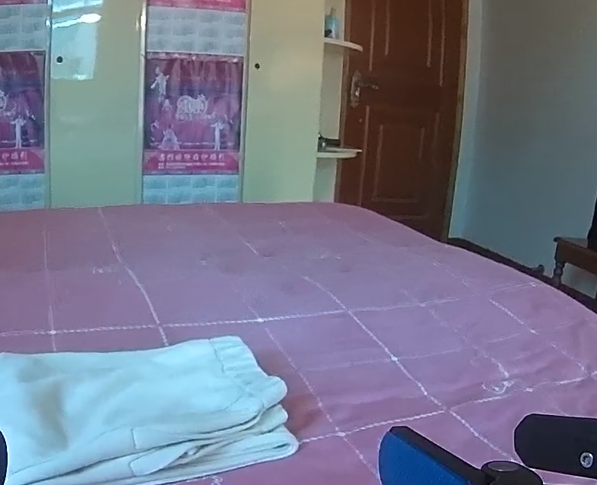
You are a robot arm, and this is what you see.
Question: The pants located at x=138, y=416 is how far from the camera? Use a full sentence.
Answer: From the lens, the pants located at x=138, y=416 is about 0.5m away.

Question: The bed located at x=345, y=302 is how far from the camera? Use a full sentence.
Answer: The depth of the bed located at x=345, y=302 is 1.0m.

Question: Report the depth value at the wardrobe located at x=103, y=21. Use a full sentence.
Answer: The depth of the wardrobe located at x=103, y=21 is 1.9m.

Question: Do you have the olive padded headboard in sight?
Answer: No

